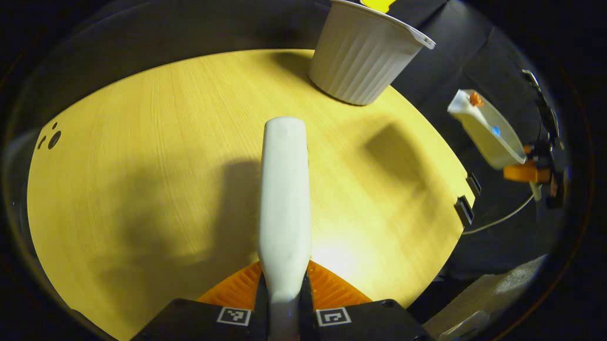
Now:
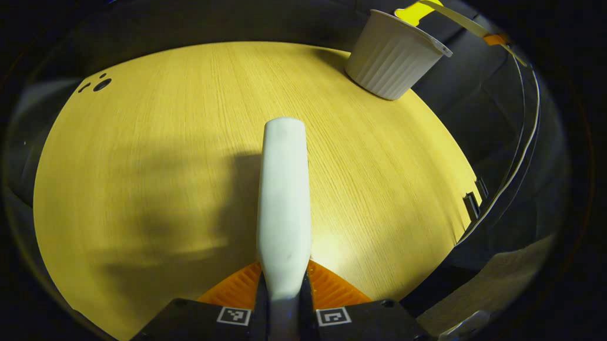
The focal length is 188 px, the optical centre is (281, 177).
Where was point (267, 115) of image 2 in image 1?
[221, 158]
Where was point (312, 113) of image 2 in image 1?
hidden
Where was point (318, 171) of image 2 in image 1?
hidden
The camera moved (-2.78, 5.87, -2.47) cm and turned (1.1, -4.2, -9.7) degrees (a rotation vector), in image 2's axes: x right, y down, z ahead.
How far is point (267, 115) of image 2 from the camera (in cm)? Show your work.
Match in image 1: (221, 158)
Lens distortion: too large to triangulate
Depth by eye ≈ 22.5 cm
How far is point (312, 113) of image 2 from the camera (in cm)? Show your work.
Match in image 1: hidden, so can't triangulate
Depth by eye ≈ 24.4 cm
